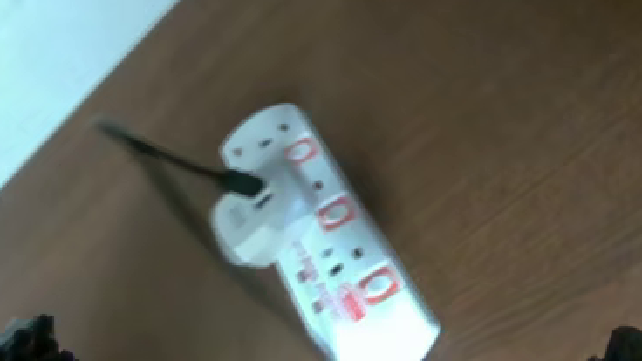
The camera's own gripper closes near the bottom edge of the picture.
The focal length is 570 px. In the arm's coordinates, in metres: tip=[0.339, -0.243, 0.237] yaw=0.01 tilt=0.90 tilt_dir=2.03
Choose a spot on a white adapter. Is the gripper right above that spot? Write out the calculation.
White adapter: at (299, 229)
Spot straight below the gripper: (559, 351)
Error right in the image: about -0.143 m
Error up in the image: about 0.072 m
Image right, in the arm's axes = (cos(yaw), sin(yaw)) = (cos(0.01), sin(0.01)) = (1.000, 0.010)
Image up, in the arm's axes = (-sin(yaw), cos(yaw)) = (-0.010, 1.000)
Move = error right * image right + error up * image up = -0.143 * (1.000, 0.010) + 0.072 * (-0.010, 1.000) = (-0.144, 0.071) m
Goal = tip + move = (0.339, -0.243) + (-0.144, 0.071) = (0.195, -0.172) m
Distance to move = sqrt((-0.144)^2 + 0.071^2) = 0.161 m
Lined up (within 0.02 m)? 0.161 >= 0.02, so no
